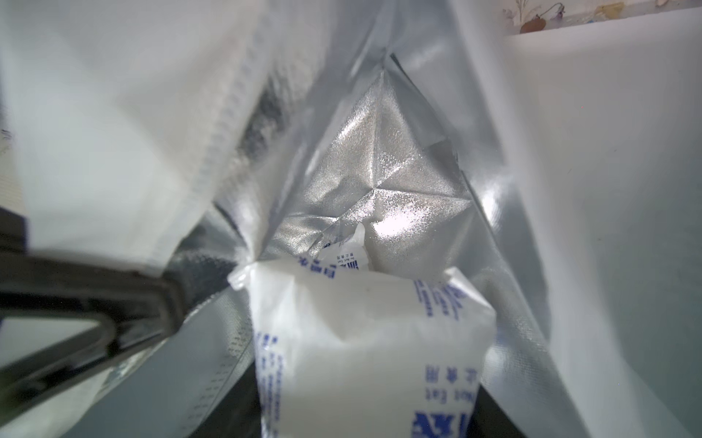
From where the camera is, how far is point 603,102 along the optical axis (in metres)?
0.246

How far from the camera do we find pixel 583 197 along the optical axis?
0.740 feet

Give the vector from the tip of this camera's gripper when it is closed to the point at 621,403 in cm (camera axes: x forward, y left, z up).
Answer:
(7.4, -18.4, -7.0)

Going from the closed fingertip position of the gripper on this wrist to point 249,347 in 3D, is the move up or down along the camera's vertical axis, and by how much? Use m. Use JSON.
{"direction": "down", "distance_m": 0.089}

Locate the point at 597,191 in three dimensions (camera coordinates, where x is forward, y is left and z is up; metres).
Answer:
(0.221, -0.220, 0.022)

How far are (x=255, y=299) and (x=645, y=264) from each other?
0.279 metres

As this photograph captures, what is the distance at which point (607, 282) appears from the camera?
0.641 ft

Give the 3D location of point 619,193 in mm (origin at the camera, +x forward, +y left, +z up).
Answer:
(212, -230, 20)

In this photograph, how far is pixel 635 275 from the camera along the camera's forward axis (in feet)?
0.618

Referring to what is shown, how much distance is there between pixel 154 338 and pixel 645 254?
1.002ft

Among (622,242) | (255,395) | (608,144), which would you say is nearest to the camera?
(255,395)

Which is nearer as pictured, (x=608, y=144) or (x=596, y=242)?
(x=596, y=242)

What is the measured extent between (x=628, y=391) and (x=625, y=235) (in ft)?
0.355

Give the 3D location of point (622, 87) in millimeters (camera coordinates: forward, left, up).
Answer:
(242, -266, 121)

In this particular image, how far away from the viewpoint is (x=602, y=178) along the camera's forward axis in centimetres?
22.3

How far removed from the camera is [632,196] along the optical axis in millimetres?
207

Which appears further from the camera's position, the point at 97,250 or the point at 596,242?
the point at 596,242

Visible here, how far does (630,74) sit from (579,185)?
0.400 feet

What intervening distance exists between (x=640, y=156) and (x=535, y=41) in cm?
18.9

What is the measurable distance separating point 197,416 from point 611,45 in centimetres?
57.7

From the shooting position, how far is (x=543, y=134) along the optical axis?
0.265 meters

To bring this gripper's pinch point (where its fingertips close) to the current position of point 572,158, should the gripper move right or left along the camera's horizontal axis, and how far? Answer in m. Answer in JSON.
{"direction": "right", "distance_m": 0.215}

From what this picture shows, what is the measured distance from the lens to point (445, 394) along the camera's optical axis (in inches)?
2.26

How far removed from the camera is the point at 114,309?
2.24 inches

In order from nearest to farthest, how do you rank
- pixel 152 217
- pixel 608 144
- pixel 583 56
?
pixel 152 217 < pixel 608 144 < pixel 583 56

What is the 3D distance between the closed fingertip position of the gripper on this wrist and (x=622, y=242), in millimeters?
244
